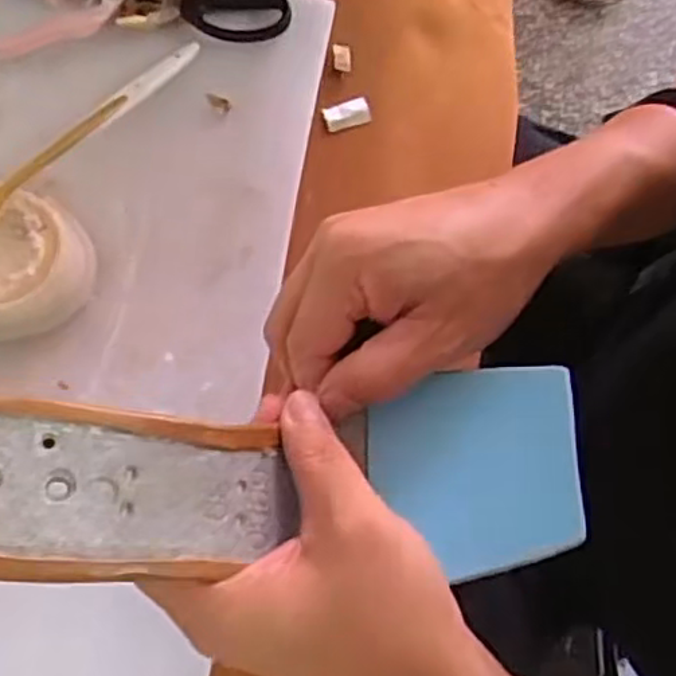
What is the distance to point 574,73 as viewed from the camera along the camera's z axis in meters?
1.296

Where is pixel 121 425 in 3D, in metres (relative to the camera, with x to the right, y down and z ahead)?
(-0.074, 0.029, 0.287)

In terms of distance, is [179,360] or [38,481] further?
[179,360]

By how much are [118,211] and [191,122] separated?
71 mm

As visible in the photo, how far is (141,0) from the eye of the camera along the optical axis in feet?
1.711

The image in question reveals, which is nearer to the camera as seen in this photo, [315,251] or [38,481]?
[38,481]

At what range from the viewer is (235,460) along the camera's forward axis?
30.9 cm

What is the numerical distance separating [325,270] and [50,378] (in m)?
0.222

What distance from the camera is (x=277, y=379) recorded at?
367 millimetres

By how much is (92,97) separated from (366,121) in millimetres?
175

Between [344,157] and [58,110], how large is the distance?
0.182 m

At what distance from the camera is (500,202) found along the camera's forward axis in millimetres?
341

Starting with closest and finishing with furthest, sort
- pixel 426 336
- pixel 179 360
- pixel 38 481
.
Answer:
pixel 38 481 < pixel 426 336 < pixel 179 360

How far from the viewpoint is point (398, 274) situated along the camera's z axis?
32.3cm

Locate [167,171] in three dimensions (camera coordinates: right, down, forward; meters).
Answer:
(-0.106, -0.104, 0.505)

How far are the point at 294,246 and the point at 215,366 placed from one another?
0.282 ft

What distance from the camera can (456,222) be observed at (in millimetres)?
331

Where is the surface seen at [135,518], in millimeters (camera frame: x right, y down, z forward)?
(-67, 59, 281)

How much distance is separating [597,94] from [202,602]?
1.197 metres

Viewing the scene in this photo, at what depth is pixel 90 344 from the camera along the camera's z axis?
0.481 m

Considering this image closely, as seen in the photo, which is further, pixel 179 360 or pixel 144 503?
pixel 179 360

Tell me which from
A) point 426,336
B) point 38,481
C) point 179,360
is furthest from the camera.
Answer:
point 179,360

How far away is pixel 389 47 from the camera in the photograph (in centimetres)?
53.2
